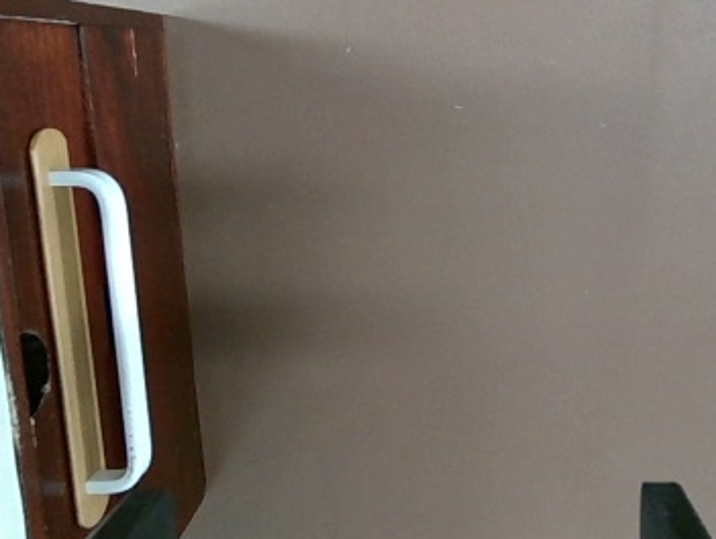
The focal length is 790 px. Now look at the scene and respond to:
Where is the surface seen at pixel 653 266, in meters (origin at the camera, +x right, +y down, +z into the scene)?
(0.202, -0.002, 0.522)

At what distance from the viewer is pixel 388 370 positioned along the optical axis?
1.876 feet

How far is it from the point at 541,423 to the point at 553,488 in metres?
0.052

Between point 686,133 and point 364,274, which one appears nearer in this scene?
point 686,133

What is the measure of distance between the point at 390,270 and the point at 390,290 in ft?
0.048

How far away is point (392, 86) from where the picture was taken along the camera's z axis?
0.518 m

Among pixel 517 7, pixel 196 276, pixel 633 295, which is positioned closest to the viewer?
pixel 517 7

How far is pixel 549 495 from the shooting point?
57.9cm

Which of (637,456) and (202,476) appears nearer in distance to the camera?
(637,456)

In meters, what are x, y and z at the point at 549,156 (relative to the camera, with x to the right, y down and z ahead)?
(0.128, -0.075, 0.514)

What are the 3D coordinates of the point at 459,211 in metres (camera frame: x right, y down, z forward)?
(0.070, -0.040, 0.533)

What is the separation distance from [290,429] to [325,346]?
0.231 ft

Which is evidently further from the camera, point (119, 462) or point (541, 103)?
point (541, 103)

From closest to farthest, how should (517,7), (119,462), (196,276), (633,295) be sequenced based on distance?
(119,462), (517,7), (633,295), (196,276)

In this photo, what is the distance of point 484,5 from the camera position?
49.5 centimetres

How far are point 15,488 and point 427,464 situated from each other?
0.291 meters

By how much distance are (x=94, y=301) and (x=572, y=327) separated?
306 millimetres

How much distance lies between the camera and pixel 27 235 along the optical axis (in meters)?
0.389

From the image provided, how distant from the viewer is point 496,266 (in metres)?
0.539

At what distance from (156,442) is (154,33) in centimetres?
25.9

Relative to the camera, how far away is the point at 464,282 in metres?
0.546

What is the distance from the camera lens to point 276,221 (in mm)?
555

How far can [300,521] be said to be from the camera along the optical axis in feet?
2.017
